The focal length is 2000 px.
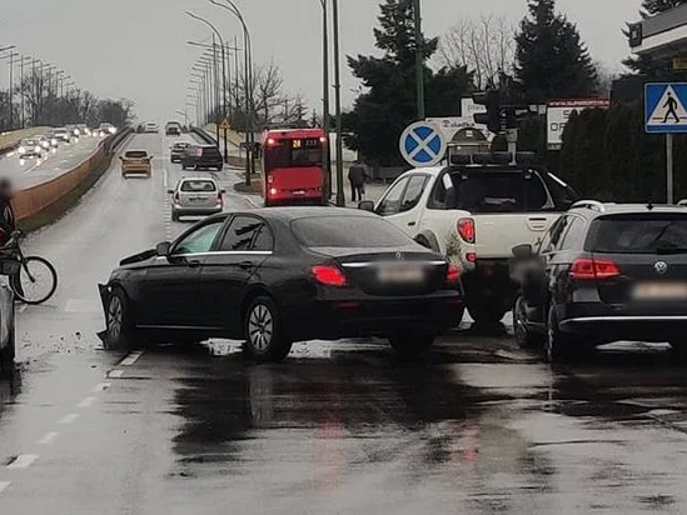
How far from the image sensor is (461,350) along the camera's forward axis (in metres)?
18.9

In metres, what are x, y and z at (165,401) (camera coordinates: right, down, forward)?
(-1.29, 1.05, 14.43)

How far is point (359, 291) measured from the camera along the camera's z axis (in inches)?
677

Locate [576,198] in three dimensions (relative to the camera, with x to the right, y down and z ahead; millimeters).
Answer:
(2523, -645, 21876)

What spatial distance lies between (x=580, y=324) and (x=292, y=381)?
2626mm

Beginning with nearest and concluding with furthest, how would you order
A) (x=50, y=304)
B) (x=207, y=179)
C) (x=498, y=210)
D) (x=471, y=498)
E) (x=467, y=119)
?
1. (x=471, y=498)
2. (x=498, y=210)
3. (x=50, y=304)
4. (x=467, y=119)
5. (x=207, y=179)

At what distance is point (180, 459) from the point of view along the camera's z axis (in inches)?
439

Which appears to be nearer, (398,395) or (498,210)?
(398,395)

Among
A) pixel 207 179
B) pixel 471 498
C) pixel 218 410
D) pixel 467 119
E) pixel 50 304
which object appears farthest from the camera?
pixel 207 179

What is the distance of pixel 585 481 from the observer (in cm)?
1011

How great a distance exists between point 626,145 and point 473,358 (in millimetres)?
26903

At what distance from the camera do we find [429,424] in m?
12.8

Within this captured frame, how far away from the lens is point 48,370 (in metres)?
17.2

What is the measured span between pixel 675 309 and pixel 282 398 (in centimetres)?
393

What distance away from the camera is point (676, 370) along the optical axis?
55.0 feet

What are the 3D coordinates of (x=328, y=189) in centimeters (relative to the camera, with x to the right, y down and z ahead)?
(-51, -231, 6787)

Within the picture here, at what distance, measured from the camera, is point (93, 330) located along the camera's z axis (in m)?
21.7

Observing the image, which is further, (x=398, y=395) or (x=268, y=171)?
(x=268, y=171)

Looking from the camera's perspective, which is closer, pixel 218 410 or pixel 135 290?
pixel 218 410

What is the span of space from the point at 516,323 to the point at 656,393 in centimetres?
477

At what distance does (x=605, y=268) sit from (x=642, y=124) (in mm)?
25929

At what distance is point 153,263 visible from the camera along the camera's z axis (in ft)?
63.3

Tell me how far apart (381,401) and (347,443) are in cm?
252
